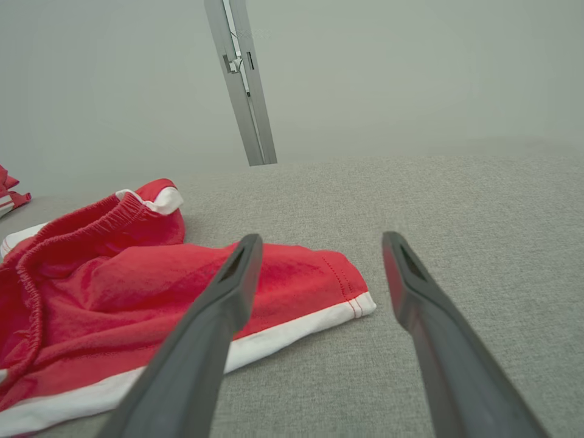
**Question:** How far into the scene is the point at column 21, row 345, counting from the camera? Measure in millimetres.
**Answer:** Close to 213 mm.

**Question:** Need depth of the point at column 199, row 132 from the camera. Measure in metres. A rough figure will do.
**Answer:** Depth: 0.75 m.

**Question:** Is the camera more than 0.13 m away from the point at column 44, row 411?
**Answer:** Yep.

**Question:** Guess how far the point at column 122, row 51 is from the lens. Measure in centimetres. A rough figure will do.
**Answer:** That's 66 cm.

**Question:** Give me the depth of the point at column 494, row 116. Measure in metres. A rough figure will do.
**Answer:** Approximately 0.67 m.

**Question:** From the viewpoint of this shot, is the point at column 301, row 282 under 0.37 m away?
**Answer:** Yep.

